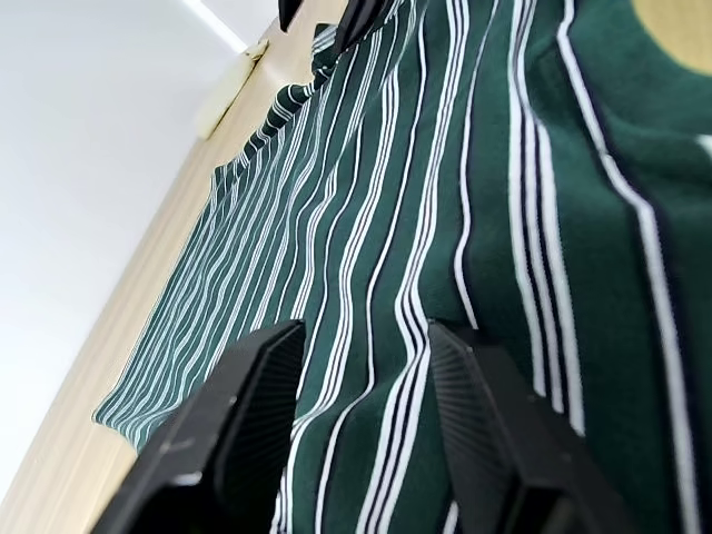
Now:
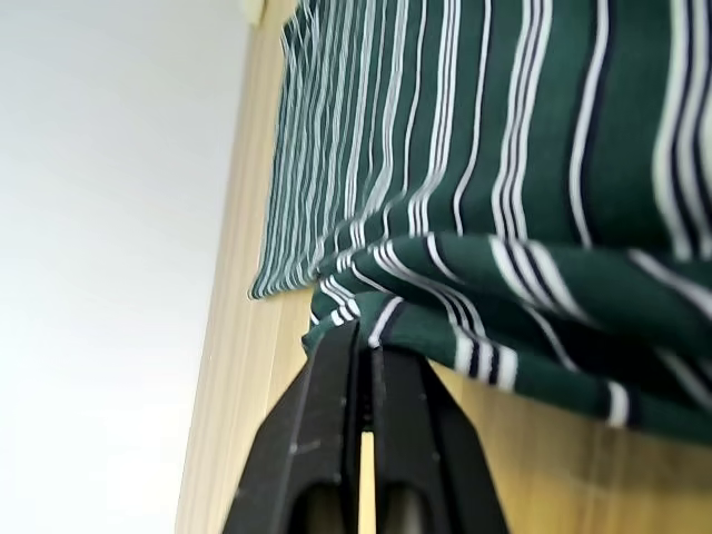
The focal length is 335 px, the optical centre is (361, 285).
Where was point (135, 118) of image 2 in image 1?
[18, 175]
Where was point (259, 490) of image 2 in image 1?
on the gripper
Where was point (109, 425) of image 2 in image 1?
out of view
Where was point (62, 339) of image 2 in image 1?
out of view
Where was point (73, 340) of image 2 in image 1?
out of view
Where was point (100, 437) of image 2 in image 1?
out of view
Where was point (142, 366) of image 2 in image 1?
out of view
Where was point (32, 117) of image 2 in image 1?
out of view
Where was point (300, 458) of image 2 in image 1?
on the gripper
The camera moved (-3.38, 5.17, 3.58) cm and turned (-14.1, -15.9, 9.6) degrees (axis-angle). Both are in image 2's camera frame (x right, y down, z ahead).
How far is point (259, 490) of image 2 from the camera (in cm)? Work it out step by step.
In image 1: it moves with the camera, so can't triangulate
Depth by eye ≈ 5.0 cm
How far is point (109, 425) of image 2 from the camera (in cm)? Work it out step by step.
In image 1: out of view, so can't triangulate
Depth by eye ≈ 56.7 cm
